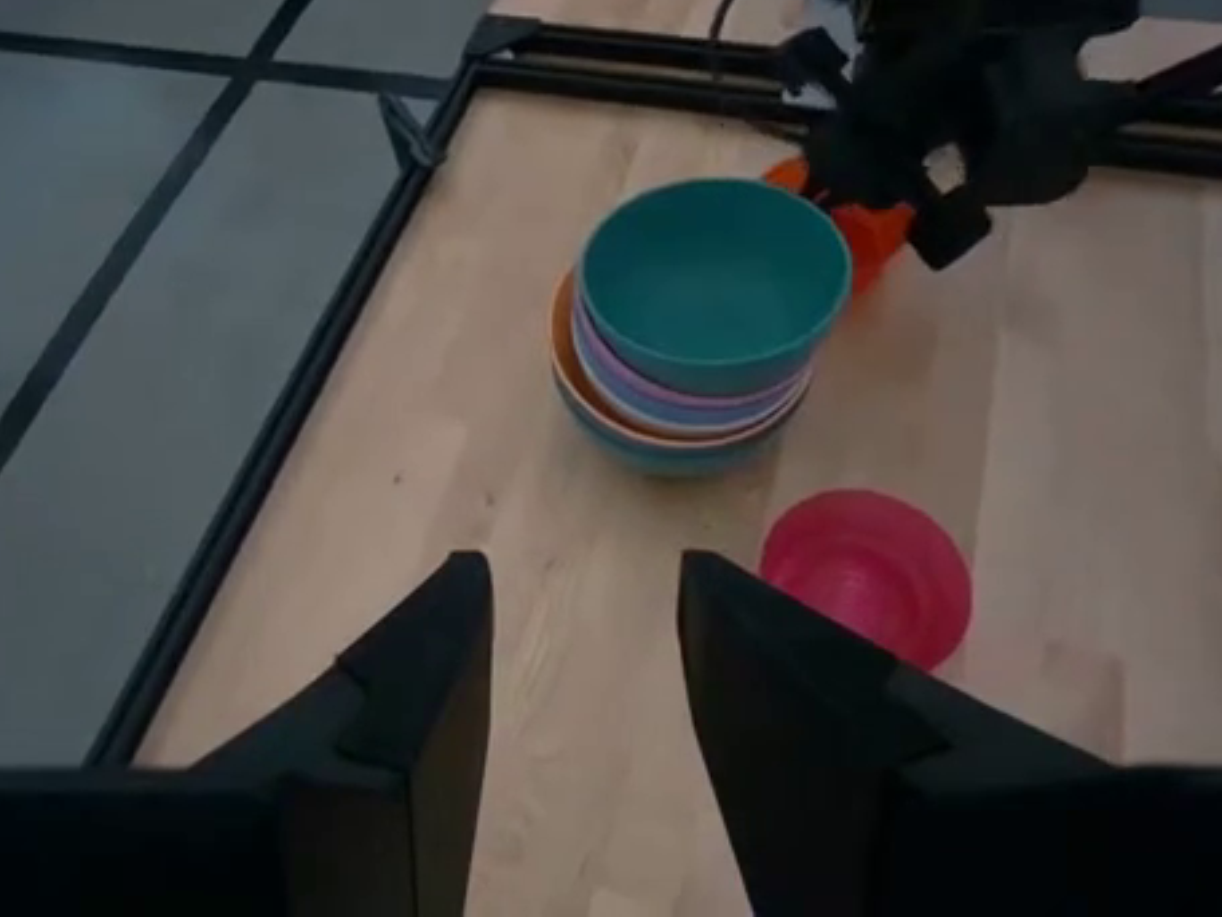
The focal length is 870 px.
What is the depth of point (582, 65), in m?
0.815
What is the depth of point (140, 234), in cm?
181.5
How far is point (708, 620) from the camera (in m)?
0.093
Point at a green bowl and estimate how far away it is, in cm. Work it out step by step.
Pixel: (714, 261)
Opposite edges: (582, 288), (848, 288)
Apparent size = 848 - 582 = 266 px
Real size ≈ 15.1 cm
Depth = focal length * real size / apparent size = 870 * 15.1 / 266 = 49.4 cm
